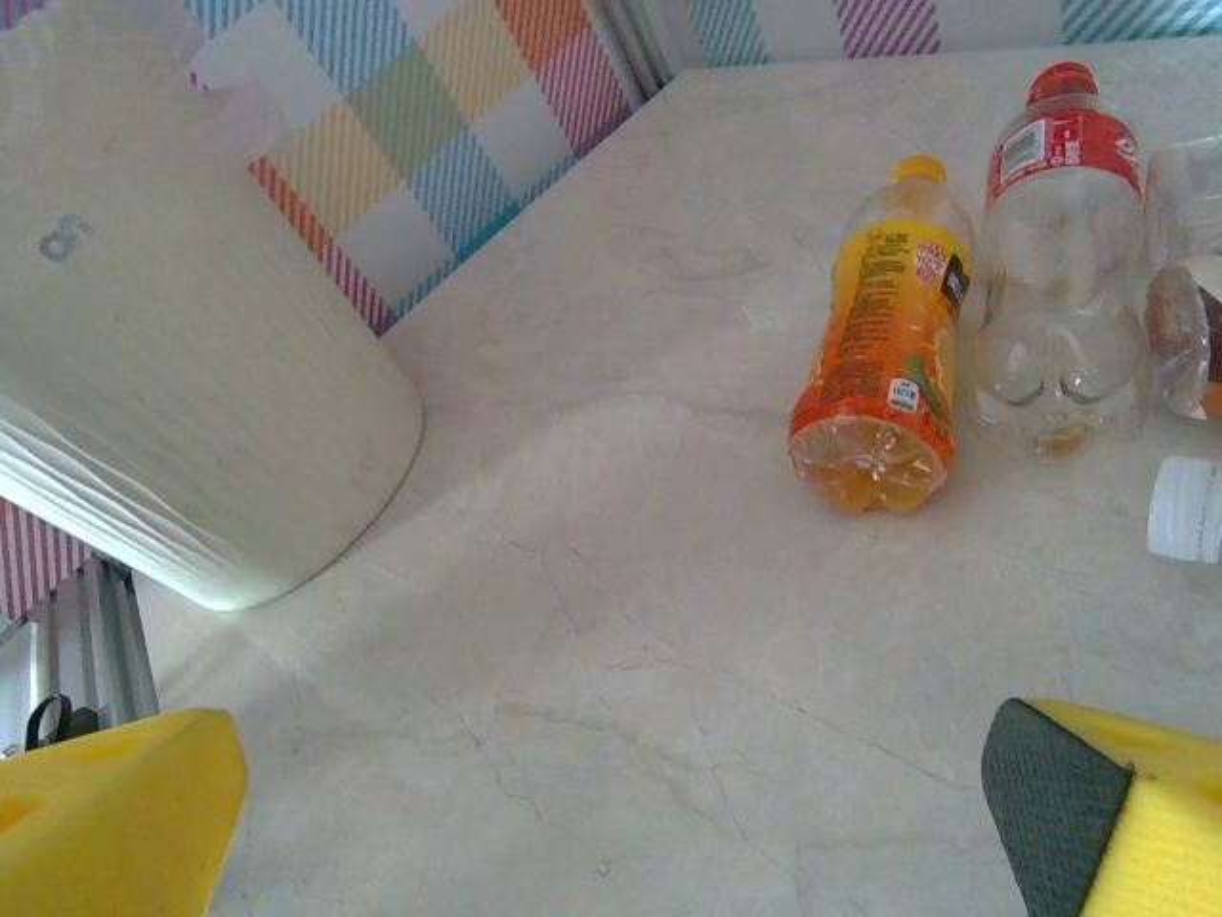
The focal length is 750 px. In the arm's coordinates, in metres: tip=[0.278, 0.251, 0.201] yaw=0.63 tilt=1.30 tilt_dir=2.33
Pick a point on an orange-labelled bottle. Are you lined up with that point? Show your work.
Orange-labelled bottle: at (890, 363)
Going straight down, the gripper lands: below the picture
Gap right in the picture ≈ 0.063 m
Gap up in the picture ≈ 0.194 m
Picture right, in the arm's axes = (cos(yaw), sin(yaw)) = (cos(0.63), sin(0.63)) = (0.808, 0.589)
Picture up, in the arm's axes = (-sin(yaw), cos(yaw)) = (-0.589, 0.808)
Move = gap right × picture right + gap up × picture up = 0.063 × (0.808, 0.589) + 0.194 × (-0.589, 0.808) = (-0.063, 0.194) m
New position = tip + move = (0.278, 0.251) + (-0.063, 0.194) = (0.215, 0.445) m
Length of the move = √((-0.063)² + 0.194²) = 0.204 m
Lined up (within 0.02 m)? 0.204 ≥ 0.02, so no
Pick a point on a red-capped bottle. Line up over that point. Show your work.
Red-capped bottle: at (1054, 247)
Going straight down, the gripper lands: below the picture
Gap right in the picture ≈ 0.141 m
Gap up in the picture ≈ 0.238 m
Picture right, in the arm's axes = (cos(yaw), sin(yaw)) = (cos(0.63), sin(0.63)) = (0.808, 0.589)
Picture up, in the arm's axes = (-sin(yaw), cos(yaw)) = (-0.589, 0.808)
Move = gap right × picture right + gap up × picture up = 0.141 × (0.808, 0.589) + 0.238 × (-0.589, 0.808) = (-0.026, 0.275) m
New position = tip + move = (0.278, 0.251) + (-0.026, 0.275) = (0.252, 0.526) m
Length of the move = √((-0.026)² + 0.275²) = 0.276 m
Lined up before moving (within 0.02 m)? 0.276 ≥ 0.02, so no
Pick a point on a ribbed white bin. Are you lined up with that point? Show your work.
Ribbed white bin: at (170, 363)
Going straight down, the gripper lands: below the picture
Gap right in the picture ≈ -0.263 m
Gap up in the picture ≈ 0.269 m
Picture right, in the arm's axes = (cos(yaw), sin(yaw)) = (cos(0.63), sin(0.63)) = (0.808, 0.589)
Picture up, in the arm's axes = (-sin(yaw), cos(yaw)) = (-0.589, 0.808)
Move = gap right × picture right + gap up × picture up = -0.263 × (0.808, 0.589) + 0.269 × (-0.589, 0.808) = (-0.371, 0.062) m
New position = tip + move = (0.278, 0.251) + (-0.371, 0.062) = (-0.093, 0.313) m
Length of the move = √((-0.371)² + 0.062²) = 0.376 m
Lined up (within 0.02 m)? 0.376 ≥ 0.02, so no
